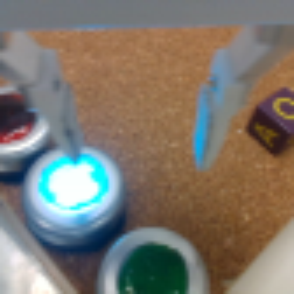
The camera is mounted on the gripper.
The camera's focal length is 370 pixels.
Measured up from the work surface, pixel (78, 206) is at 1.7 inches.
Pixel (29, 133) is 1.6 inches above the work surface.
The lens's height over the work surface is 10.4 inches.
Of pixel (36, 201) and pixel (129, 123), pixel (36, 201) is higher.
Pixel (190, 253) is 1.3 inches above the work surface.
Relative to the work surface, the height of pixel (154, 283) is 1.6 inches.
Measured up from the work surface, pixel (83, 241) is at 1.0 inches.
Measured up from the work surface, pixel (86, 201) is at 1.6 inches.
